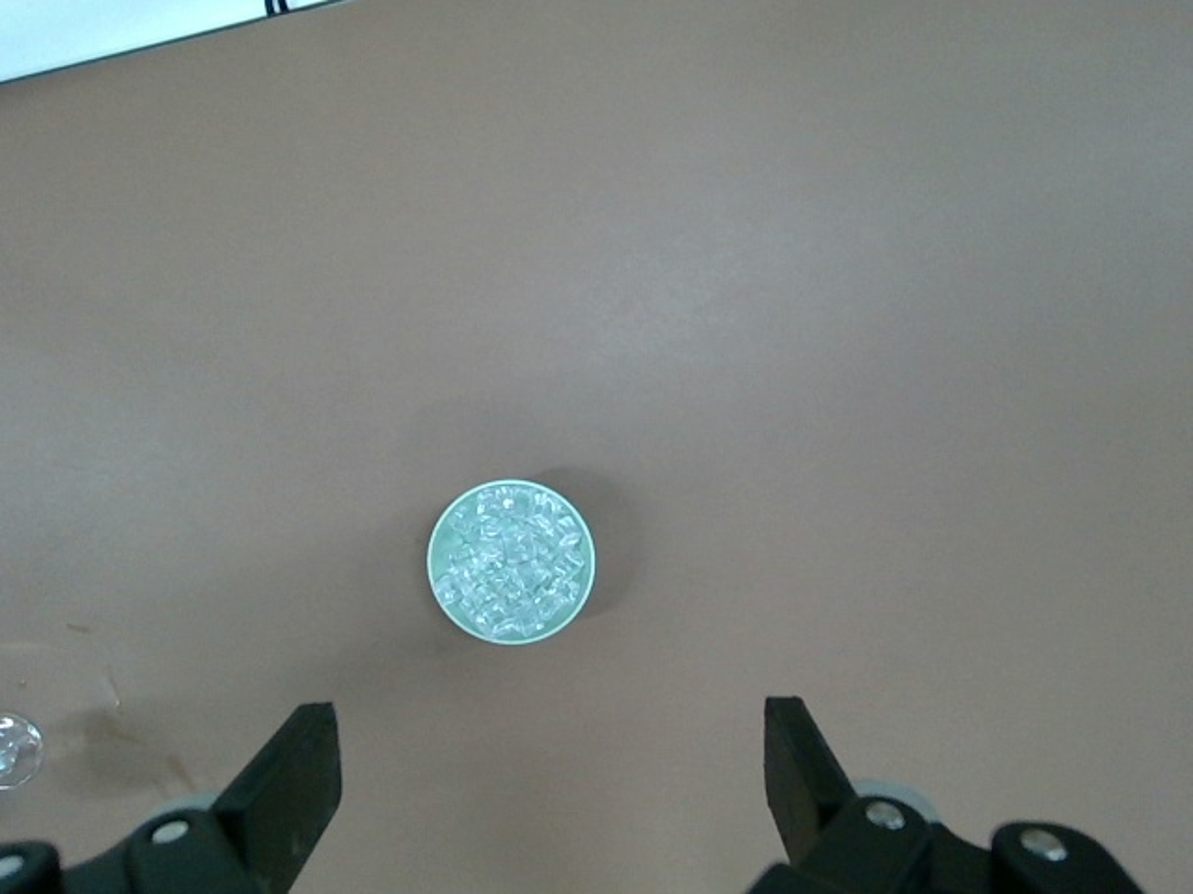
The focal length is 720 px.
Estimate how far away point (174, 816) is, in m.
0.107
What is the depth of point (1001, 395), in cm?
62.4
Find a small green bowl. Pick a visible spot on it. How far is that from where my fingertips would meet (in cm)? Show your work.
Where the fingertips would meet: at (553, 712), depth ≈ 16.4 cm
Small green bowl: at (444, 561), depth ≈ 58.5 cm
Ahead = object depth - fingertip depth = 58.5 - 16.4 = 42.1 cm
Right of the fingertips ≈ -11.6 cm
Down from the fingertips ≈ 3.1 cm
Straight-line distance = sqrt(ahead^2 + right^2 + down^2) = sqrt(42.1^2 + (-11.6)^2 + 3.1^2) = 43.8 cm
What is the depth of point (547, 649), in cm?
63.6
